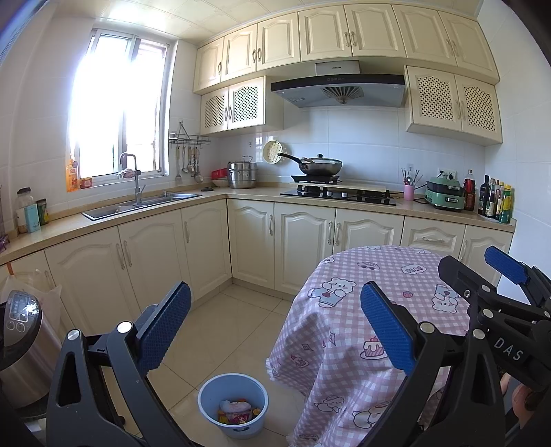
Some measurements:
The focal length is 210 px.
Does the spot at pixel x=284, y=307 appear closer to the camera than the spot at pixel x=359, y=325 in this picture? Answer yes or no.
No.

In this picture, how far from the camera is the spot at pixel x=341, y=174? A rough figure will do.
165cm.

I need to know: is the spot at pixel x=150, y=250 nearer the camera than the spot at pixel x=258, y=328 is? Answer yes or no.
Yes.

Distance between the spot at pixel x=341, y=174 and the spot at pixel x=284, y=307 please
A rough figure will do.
113cm.

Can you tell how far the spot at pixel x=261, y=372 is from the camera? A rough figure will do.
89cm.

